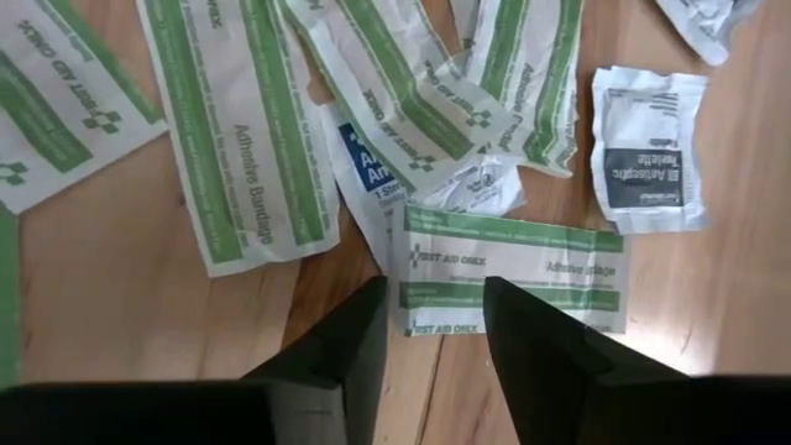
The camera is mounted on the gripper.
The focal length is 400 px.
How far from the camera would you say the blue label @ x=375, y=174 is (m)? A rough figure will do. 0.10 m.
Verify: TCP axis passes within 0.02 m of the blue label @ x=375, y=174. Nope.
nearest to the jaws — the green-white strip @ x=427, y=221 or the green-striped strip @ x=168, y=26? The green-white strip.
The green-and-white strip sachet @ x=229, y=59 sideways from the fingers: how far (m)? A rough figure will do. Left 0.05 m.
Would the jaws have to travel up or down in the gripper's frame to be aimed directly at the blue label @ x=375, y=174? Up.
